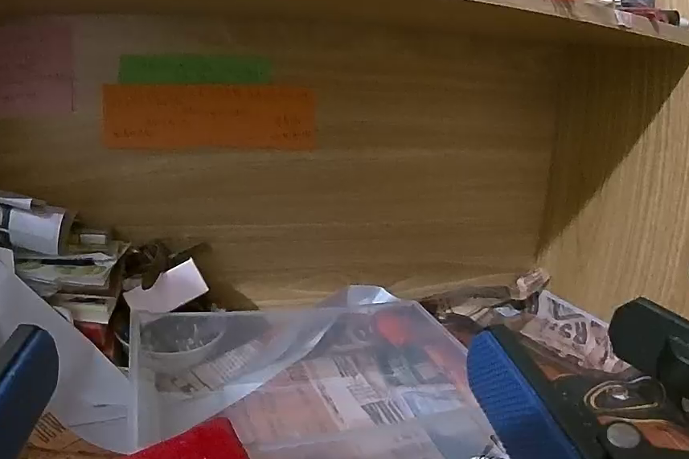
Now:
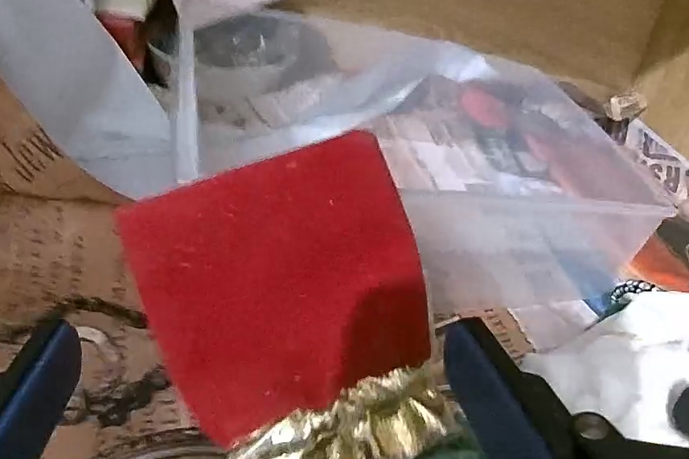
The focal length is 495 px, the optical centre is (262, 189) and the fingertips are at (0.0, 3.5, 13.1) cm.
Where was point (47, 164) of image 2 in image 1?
[56, 433]
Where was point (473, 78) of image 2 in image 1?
[383, 306]
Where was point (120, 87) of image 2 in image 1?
[100, 373]
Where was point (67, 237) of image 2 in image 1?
out of view
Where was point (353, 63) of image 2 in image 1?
[268, 330]
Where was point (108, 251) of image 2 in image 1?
out of view
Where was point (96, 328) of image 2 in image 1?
out of view
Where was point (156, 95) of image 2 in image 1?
[125, 374]
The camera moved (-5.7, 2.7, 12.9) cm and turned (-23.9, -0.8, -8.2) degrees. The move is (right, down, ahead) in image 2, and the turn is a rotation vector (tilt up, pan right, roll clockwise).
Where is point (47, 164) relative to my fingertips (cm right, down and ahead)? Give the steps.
Same point in image 1: (56, 433)
Lens distortion: too large to triangulate
Depth ≈ 20.1 cm
Right of the camera ≈ -9.4 cm
Down from the camera ≈ -1.1 cm
Offset = (right, down, depth) - fingertips = (-9.4, -1.1, 20.1) - (0.0, 3.5, 13.1) = (-9.4, -4.6, 7.0) cm
Between the fingers? no
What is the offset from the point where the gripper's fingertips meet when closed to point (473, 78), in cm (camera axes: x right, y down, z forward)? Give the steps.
Same point in image 1: (383, 306)
Lens distortion: too large to triangulate
Depth ≈ 32.1 cm
Right of the camera ≈ 14.9 cm
Down from the camera ≈ -7.8 cm
Offset = (right, down, depth) - fingertips = (14.9, -7.8, 32.1) - (0.0, 3.5, 13.1) = (14.9, -11.3, 19.0) cm
Between the fingers? no
